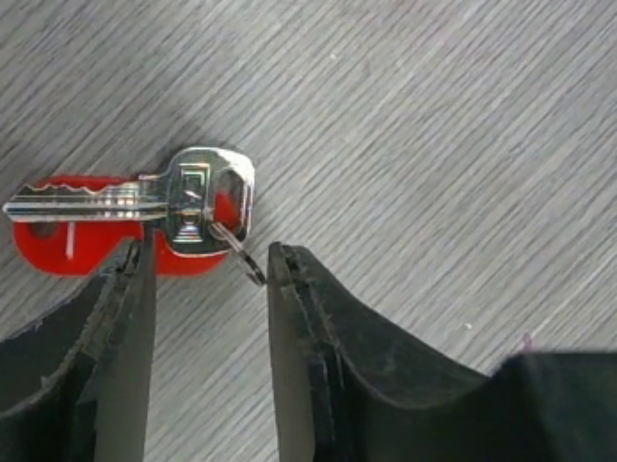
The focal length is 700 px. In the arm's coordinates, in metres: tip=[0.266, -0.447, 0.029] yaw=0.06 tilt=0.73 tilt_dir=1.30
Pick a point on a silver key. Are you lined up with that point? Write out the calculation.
Silver key: at (171, 199)
Going straight down, the gripper lands at: (206, 247)
Offset right in the image ≈ -0.007 m
Offset up in the image ≈ 0.011 m
Image right, in the arm's axes = (cos(yaw), sin(yaw)) = (cos(0.06), sin(0.06)) = (0.998, 0.060)
Image up, in the arm's axes = (-sin(yaw), cos(yaw)) = (-0.060, 0.998)
Move = offset right * image right + offset up * image up = -0.007 * (0.998, 0.060) + 0.011 * (-0.060, 0.998) = (-0.008, 0.011) m
New position = tip + move = (0.266, -0.447) + (-0.008, 0.011) = (0.258, -0.436) m
Distance to move = sqrt((-0.008)^2 + 0.011^2) = 0.014 m
Lined up (within 0.02 m)? 0.014 < 0.02, so yes
